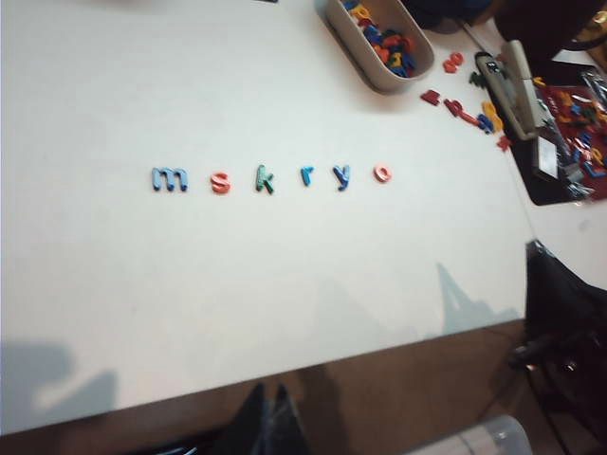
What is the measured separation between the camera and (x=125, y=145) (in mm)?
452

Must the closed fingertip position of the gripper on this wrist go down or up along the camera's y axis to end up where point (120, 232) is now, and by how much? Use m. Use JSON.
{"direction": "up", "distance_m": 0.034}

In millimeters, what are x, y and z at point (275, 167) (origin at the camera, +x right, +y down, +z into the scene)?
(-44, -74, 518)

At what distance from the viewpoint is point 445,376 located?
52.9 cm

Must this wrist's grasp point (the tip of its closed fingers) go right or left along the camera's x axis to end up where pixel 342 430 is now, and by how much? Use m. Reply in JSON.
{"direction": "right", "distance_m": 0.042}

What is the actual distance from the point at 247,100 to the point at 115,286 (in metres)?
0.271

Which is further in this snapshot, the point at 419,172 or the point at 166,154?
the point at 419,172

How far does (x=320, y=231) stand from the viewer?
513 mm

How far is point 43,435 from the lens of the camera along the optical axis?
1.133 ft

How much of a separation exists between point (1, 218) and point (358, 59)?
0.479 metres

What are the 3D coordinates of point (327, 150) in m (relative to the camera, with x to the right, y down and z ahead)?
(0.021, -0.102, 0.559)

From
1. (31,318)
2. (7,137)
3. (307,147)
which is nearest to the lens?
(31,318)

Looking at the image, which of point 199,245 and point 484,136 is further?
point 484,136

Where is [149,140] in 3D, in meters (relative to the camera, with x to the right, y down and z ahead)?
(-0.175, -0.095, 0.465)

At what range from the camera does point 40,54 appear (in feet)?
1.467

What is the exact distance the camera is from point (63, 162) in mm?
421

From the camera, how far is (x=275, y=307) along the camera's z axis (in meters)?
0.458

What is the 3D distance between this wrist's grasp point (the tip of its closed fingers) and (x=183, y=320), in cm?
34.5

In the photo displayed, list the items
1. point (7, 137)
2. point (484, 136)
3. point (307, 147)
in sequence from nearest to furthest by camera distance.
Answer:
point (7, 137)
point (307, 147)
point (484, 136)

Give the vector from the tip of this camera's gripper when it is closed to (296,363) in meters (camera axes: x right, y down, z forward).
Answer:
(-0.007, 0.102, 0.353)

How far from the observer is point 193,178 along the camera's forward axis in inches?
18.53

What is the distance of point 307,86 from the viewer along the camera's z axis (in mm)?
581

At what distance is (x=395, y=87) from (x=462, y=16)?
0.202 m

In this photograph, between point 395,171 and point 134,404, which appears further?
point 395,171

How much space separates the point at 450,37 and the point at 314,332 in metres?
0.577

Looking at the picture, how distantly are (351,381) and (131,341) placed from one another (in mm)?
231

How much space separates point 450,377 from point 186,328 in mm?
326
